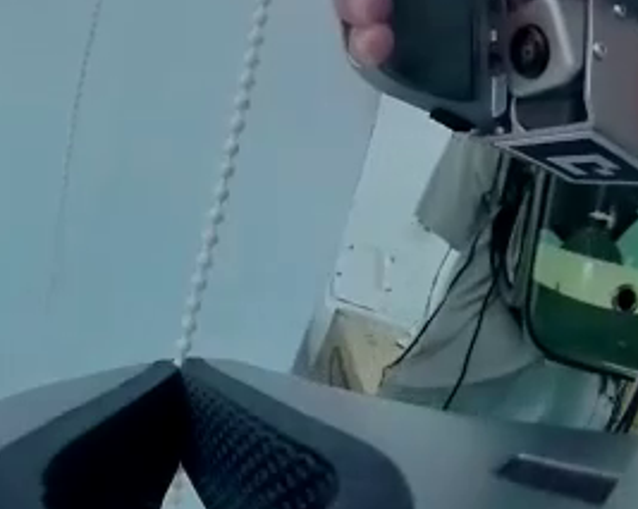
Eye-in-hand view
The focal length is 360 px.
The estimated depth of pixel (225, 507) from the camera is 9.0 centimetres.
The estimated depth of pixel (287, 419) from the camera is 7.7 centimetres.
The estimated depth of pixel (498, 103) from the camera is 14.7 centimetres.
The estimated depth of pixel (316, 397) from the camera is 8.8 centimetres.
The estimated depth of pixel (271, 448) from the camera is 7.5 centimetres.
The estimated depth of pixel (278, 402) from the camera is 8.4 centimetres.
